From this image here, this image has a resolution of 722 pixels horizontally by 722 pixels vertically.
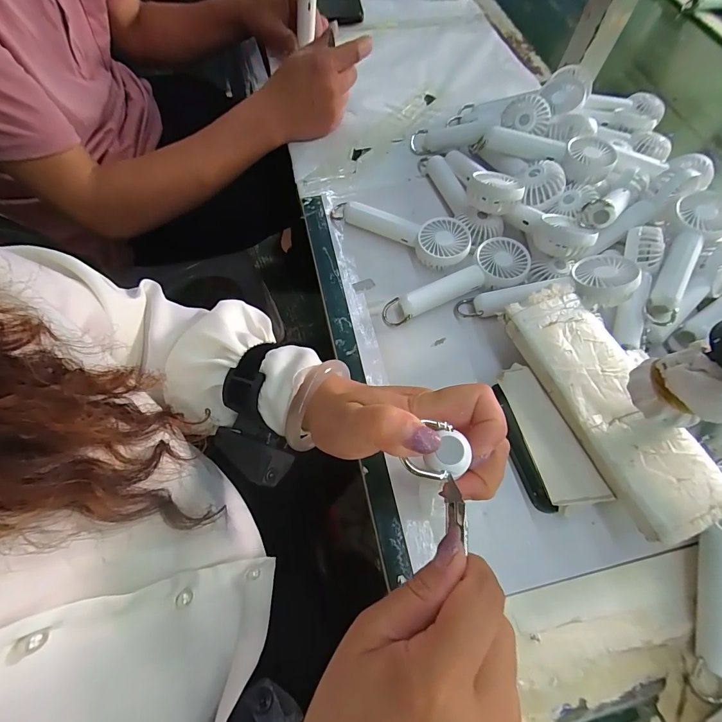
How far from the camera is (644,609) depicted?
0.28 metres

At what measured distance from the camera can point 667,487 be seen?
274mm

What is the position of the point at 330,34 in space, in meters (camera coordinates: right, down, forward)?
(-0.037, -0.393, 0.448)

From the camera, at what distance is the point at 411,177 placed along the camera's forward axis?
484 mm

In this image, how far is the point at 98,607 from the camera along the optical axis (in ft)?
0.55

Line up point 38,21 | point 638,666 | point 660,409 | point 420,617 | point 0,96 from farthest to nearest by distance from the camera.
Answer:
point 38,21 → point 0,96 → point 638,666 → point 660,409 → point 420,617

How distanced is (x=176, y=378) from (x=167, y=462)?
0.09 m

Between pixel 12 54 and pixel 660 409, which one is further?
pixel 12 54

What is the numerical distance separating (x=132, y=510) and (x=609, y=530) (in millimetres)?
352

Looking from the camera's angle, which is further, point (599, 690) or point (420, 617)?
point (599, 690)

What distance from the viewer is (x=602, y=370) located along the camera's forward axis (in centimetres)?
31.6

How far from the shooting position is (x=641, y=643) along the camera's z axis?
273 mm

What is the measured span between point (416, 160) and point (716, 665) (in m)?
0.56

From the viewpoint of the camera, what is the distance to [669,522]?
264 millimetres

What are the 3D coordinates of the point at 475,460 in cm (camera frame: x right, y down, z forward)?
(5.9, 5.1, 19.1)

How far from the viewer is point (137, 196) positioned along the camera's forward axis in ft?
1.52

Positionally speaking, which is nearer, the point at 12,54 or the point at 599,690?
the point at 599,690

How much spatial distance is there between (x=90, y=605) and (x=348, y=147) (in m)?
0.53

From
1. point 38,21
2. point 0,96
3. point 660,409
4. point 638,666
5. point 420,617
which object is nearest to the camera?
point 420,617

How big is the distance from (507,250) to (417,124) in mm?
270

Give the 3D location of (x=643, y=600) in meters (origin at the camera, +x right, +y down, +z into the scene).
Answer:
(0.217, 0.184, 0.287)

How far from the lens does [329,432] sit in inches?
8.53

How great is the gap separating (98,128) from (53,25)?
11.2 centimetres
